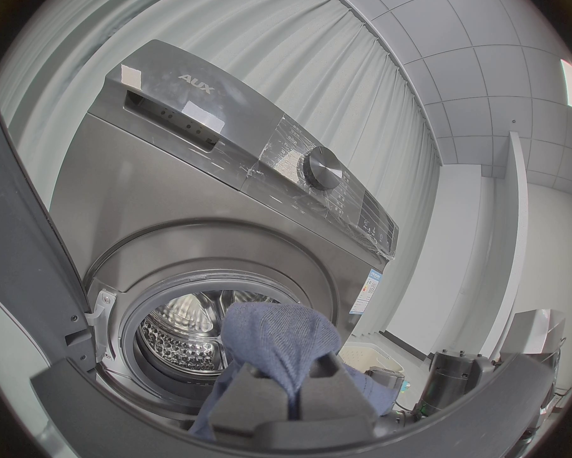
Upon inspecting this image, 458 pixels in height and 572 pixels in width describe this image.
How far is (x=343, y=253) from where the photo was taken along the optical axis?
0.267 metres

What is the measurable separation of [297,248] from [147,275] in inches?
7.76

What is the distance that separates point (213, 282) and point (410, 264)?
90.28 inches

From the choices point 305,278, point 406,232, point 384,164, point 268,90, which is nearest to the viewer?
point 305,278

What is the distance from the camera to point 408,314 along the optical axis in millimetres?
1674

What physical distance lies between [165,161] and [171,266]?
115 mm

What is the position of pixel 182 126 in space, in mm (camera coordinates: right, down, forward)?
(-107, -105, 135)

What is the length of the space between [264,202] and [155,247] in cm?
13.5

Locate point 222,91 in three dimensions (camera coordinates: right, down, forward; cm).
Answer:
(-7.2, -15.3, 14.2)

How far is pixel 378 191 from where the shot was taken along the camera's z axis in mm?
1139

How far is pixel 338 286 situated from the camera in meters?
0.284

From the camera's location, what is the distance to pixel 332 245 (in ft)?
0.824

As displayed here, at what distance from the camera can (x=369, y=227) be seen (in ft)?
0.923

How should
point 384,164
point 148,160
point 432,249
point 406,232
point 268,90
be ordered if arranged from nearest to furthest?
point 148,160
point 268,90
point 384,164
point 406,232
point 432,249

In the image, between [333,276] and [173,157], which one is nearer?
[173,157]

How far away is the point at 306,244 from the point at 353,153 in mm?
1002

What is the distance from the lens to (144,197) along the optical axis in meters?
0.134

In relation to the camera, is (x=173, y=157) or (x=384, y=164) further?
(x=384, y=164)

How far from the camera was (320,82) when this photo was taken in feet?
2.582

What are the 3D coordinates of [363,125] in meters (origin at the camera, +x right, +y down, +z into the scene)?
(0.552, -0.748, 0.989)

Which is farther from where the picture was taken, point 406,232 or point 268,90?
point 406,232

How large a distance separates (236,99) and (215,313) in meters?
0.564

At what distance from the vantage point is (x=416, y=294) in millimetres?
1701
